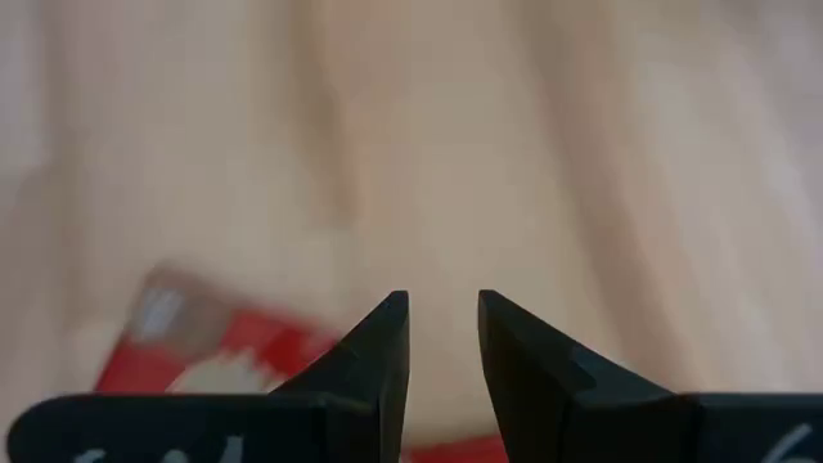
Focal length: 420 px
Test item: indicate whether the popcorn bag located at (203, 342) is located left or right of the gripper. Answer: Left.
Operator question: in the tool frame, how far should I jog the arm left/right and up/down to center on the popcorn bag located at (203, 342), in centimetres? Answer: The gripper should go 10.2 cm left and 5.4 cm down.
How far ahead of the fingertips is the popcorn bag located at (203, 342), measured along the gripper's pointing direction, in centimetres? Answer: The popcorn bag located at (203, 342): 5.9 cm.
